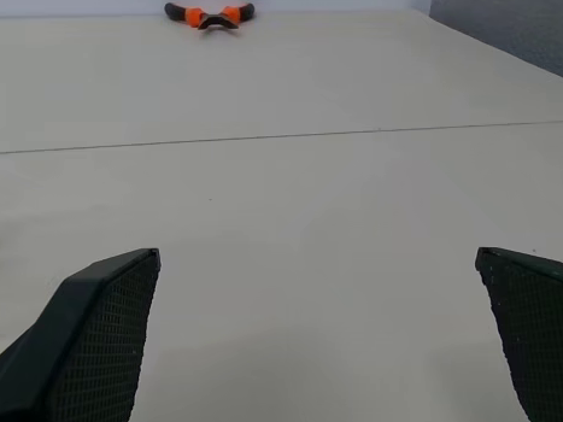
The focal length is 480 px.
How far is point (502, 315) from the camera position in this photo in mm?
94

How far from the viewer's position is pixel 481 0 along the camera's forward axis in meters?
0.634

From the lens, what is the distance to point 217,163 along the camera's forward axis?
29.4 centimetres

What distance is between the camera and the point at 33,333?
0.063 metres

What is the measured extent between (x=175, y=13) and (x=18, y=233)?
44.5 cm

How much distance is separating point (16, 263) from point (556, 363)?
204 millimetres

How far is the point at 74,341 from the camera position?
0.062 metres

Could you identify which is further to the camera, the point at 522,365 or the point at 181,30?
the point at 181,30

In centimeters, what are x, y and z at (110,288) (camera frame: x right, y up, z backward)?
(-2.7, -1.2, -7.4)

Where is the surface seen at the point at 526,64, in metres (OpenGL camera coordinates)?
(0.264, 0.159, -0.517)

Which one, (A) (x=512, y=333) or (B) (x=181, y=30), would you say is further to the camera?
(B) (x=181, y=30)

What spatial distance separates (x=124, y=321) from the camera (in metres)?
0.080

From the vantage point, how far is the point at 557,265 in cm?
8.4

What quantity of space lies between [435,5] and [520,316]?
743 mm

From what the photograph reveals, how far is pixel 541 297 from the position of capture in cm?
8.1

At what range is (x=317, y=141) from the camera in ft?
1.074

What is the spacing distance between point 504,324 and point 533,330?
1.1cm

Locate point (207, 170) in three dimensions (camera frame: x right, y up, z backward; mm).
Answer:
(-44, 24, -285)

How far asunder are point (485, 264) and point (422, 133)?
25.9 centimetres
